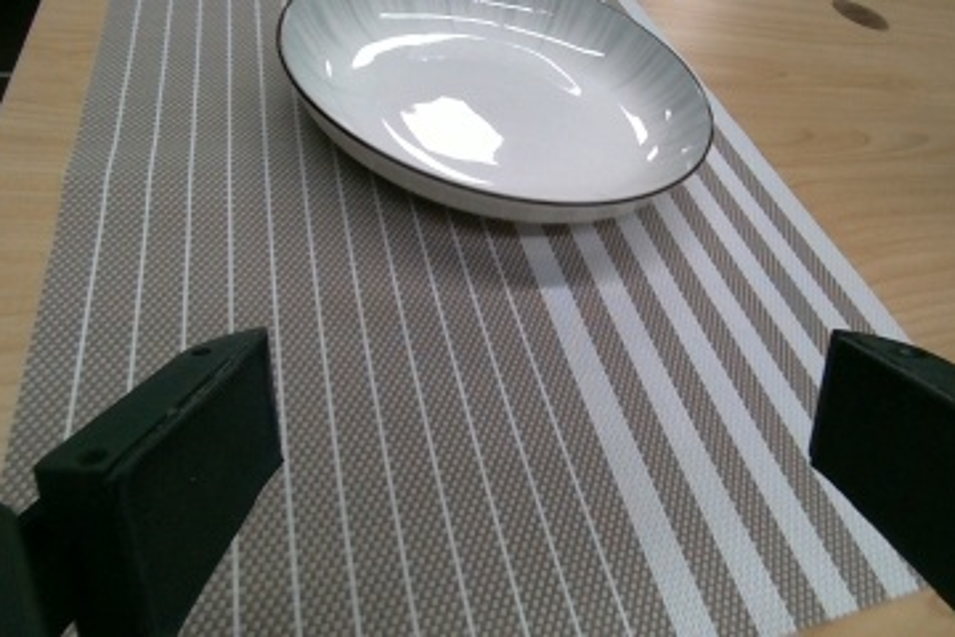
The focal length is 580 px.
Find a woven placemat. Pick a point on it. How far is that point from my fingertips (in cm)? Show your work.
Where the fingertips would meet: pixel (542, 357), depth: about 11.4 cm
Woven placemat: pixel (545, 481), depth: about 16.1 cm
Forward = object depth - fingertip depth = 16.1 - 11.4 = 4.7 cm
Right of the fingertips: about 0.5 cm
Down from the fingertips: about 3.8 cm
Distance = sqrt(forward^2 + right^2 + down^2) = sqrt(4.7^2 + 0.5^2 + 3.8^2) = 6.1 cm
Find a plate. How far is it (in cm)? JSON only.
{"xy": [523, 107], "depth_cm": 27.2}
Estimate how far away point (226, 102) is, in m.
0.230
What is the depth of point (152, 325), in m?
0.165
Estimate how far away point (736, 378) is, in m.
0.199
